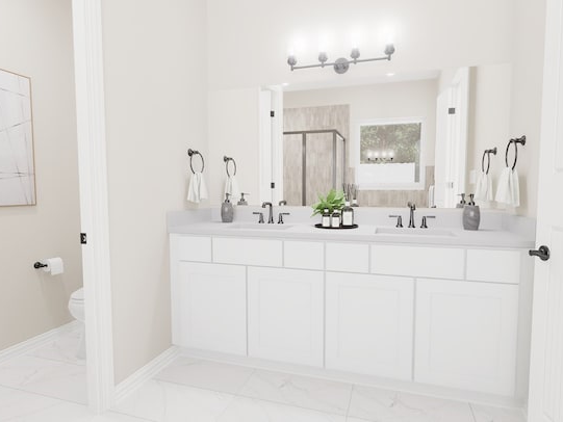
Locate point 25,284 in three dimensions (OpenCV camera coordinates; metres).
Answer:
(-1.71, 0.49, 2.34)

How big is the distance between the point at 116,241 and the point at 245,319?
2.78 feet

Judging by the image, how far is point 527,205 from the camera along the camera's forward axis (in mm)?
1727

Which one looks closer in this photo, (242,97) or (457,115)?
(457,115)

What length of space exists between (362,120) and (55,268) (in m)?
2.39

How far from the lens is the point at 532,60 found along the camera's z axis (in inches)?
66.1

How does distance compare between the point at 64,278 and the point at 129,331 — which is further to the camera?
the point at 64,278

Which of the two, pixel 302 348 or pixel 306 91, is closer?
pixel 302 348

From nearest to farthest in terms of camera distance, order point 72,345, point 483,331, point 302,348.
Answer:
point 483,331, point 302,348, point 72,345

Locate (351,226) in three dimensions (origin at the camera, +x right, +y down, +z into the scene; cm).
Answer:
(45, 10, 218)

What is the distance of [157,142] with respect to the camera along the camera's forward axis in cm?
207

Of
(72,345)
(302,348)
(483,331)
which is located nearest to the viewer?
(483,331)

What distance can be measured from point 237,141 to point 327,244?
118 cm

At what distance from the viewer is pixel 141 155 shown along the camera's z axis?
1.94 m

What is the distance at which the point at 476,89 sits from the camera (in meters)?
2.07

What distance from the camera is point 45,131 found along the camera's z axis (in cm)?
245

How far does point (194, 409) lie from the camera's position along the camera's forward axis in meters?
1.70

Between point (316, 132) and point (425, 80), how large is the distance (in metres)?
0.78

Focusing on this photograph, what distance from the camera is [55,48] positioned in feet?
8.20

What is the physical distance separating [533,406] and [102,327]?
6.29ft

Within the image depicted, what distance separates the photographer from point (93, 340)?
168 cm

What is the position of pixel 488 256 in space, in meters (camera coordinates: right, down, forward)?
(0.99, 0.22, 1.58)

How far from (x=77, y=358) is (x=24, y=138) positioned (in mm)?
1481
